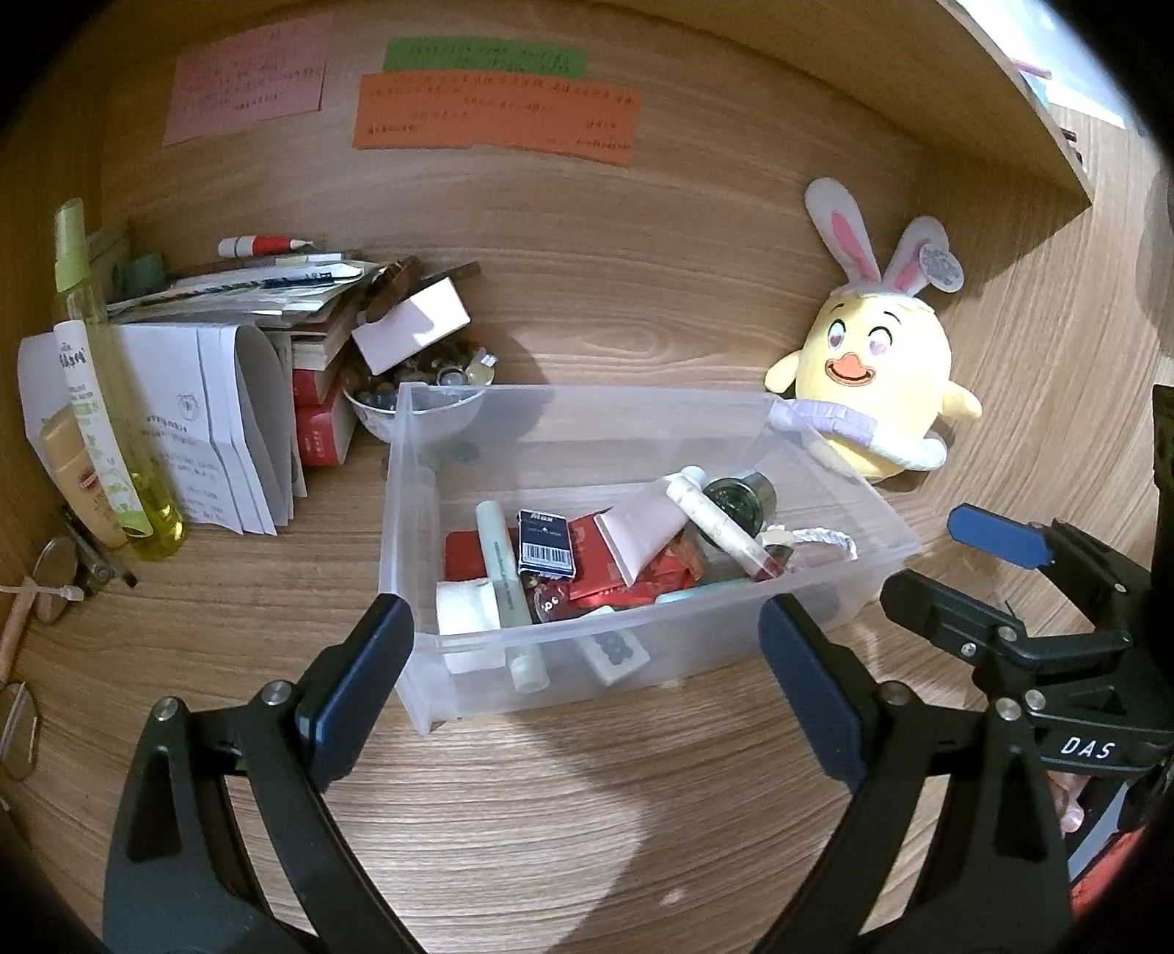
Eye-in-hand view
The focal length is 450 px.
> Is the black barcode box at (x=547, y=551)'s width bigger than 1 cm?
Yes
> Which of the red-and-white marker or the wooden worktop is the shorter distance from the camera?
The wooden worktop
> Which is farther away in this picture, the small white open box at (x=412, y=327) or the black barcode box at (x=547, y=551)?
The small white open box
